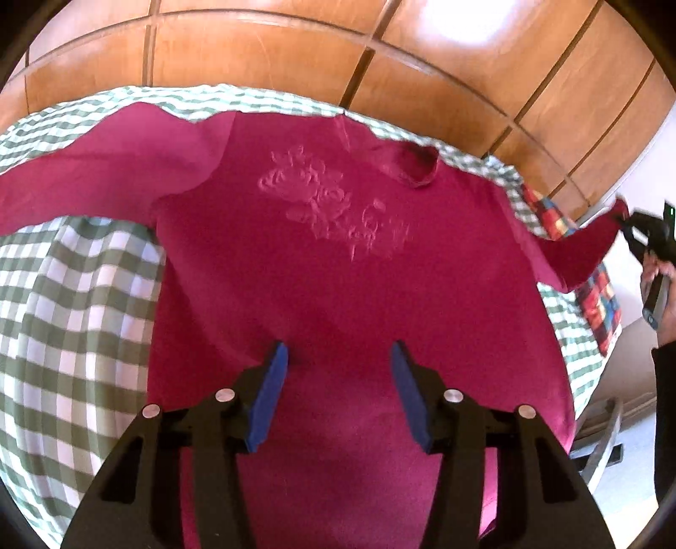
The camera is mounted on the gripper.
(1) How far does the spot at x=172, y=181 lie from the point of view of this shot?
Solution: 0.163 m
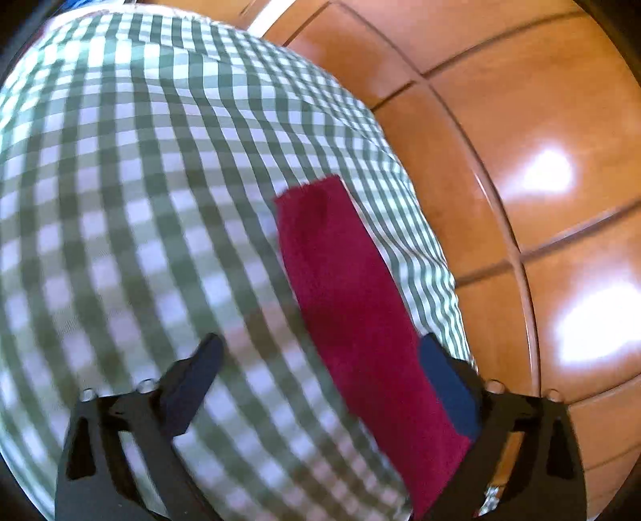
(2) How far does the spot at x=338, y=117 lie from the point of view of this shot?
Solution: 0.279 m
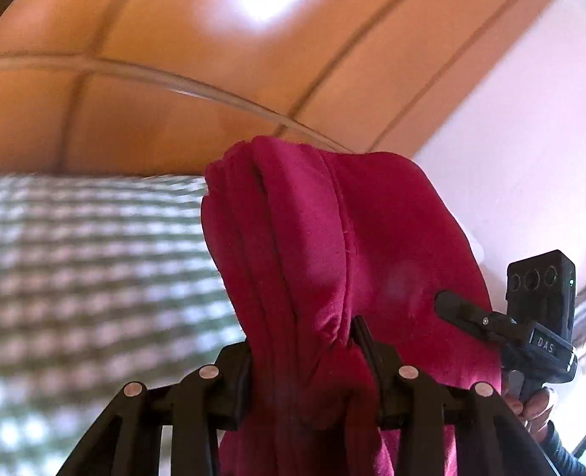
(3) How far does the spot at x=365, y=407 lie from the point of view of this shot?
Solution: 0.076 m
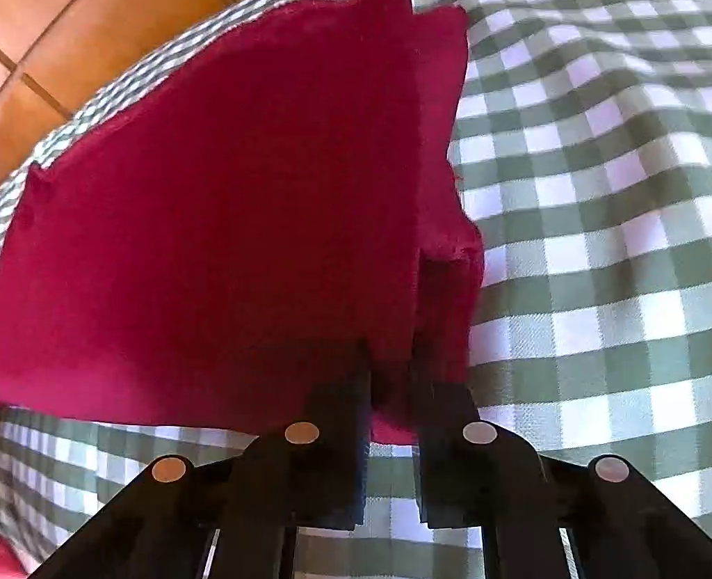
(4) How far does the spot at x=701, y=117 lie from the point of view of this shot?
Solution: 0.124 m
